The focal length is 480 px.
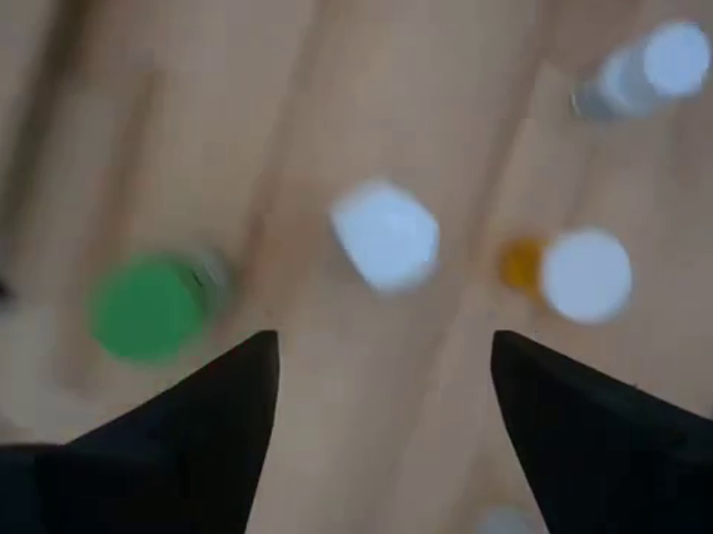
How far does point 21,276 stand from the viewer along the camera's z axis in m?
0.282

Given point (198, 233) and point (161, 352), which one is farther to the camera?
point (198, 233)

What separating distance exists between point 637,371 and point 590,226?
0.110 metres

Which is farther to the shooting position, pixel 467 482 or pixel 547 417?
pixel 467 482

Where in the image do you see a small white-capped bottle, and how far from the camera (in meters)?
(385, 235), 0.216 meters

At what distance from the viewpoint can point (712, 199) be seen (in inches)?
12.93

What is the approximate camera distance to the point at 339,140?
0.293m

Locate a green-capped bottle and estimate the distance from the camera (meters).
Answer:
(147,307), 0.198 meters

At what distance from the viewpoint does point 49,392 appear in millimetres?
291

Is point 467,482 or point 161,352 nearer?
point 161,352

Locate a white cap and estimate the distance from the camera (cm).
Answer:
(583, 275), 24.7 cm

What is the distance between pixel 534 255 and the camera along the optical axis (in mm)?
265

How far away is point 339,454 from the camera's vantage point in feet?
1.027

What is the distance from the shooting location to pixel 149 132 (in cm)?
28.1

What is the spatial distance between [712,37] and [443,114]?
0.187 m

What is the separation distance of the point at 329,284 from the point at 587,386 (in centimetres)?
23.1

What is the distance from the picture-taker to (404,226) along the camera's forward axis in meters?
0.217

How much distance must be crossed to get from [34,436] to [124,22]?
0.842ft

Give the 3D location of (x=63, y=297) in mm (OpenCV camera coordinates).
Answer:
(-178, 18, 286)

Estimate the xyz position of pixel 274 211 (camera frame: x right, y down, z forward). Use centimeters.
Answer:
(-5.1, -3.4, 29.4)
